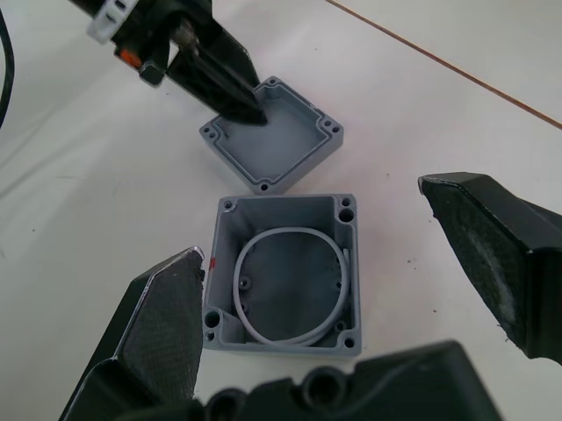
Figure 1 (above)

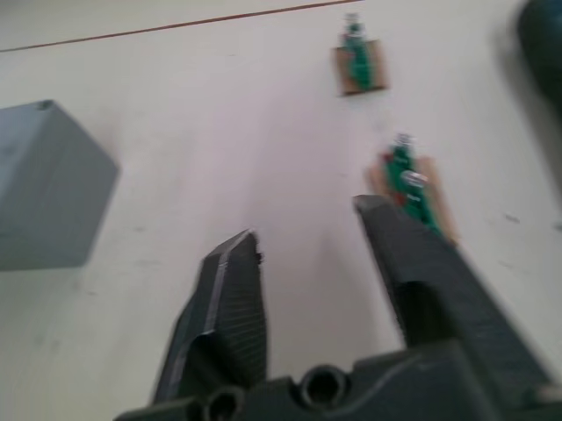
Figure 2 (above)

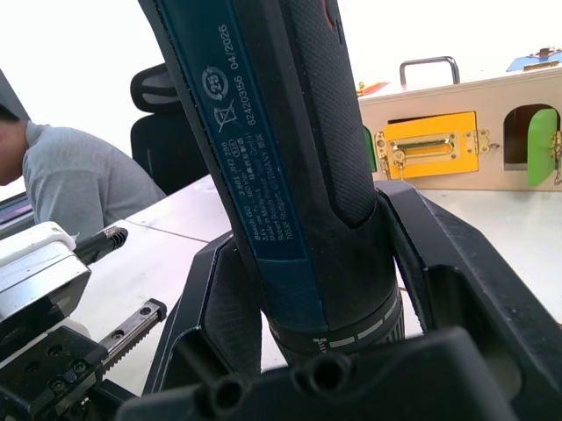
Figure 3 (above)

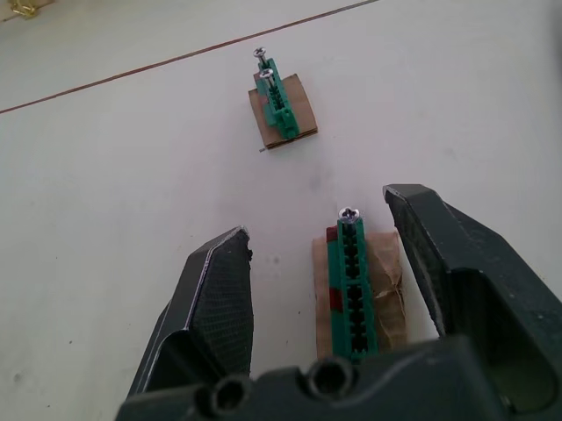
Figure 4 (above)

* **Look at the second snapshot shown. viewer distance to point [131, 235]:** 16.2cm
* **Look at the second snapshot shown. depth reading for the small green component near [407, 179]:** 13.2cm
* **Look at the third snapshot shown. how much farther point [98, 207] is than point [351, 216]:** 80.2cm
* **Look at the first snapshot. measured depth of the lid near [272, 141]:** 22.9cm
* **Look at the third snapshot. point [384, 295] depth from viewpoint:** 8.3cm
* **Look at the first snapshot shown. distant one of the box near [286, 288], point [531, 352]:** the box near [286, 288]
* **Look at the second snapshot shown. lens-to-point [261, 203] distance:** 14.5cm
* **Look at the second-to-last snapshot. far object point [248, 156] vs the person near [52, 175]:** the person near [52, 175]
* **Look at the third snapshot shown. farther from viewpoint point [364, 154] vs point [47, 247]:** point [47, 247]
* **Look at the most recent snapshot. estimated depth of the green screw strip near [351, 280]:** 9.6cm
